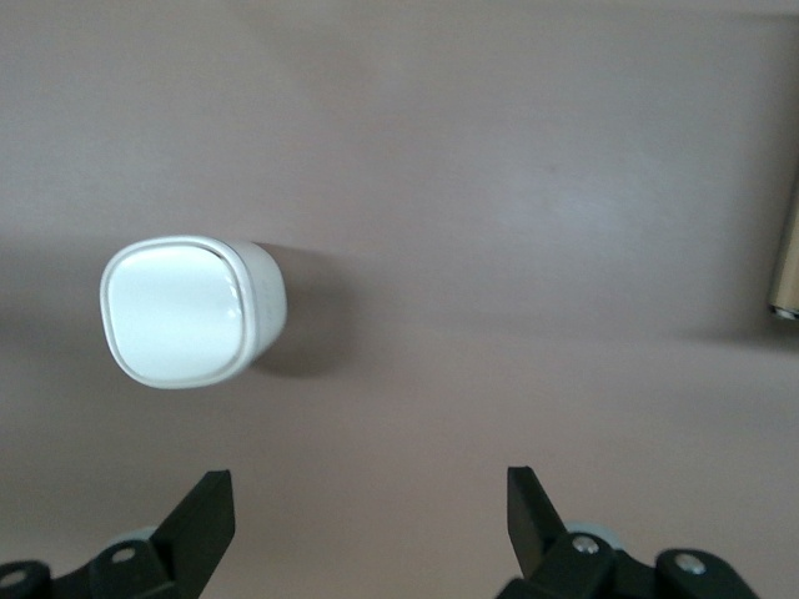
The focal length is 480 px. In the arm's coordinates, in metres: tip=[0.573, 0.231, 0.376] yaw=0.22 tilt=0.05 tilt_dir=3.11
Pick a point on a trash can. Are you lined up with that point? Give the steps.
Trash can: at (191, 312)
Where the gripper would land: (413, 309)
Error right in the image ≈ -0.179 m
Error up in the image ≈ 0.019 m
Image right, in the arm's axes = (cos(yaw), sin(yaw)) = (cos(0.22), sin(0.22)) = (0.976, 0.218)
Image up, in the arm's axes = (-sin(yaw), cos(yaw)) = (-0.218, 0.976)
Move = error right × image right + error up × image up = -0.179 × (0.976, 0.218) + 0.019 × (-0.218, 0.976) = (-0.179, -0.020) m
Goal = tip + move = (0.573, 0.231) + (-0.179, -0.020) = (0.394, 0.211) m
Length of the move = √((-0.179)² + (-0.020)²) = 0.180 m
Lined up (within 0.02 m)? 0.180 ≥ 0.02, so no
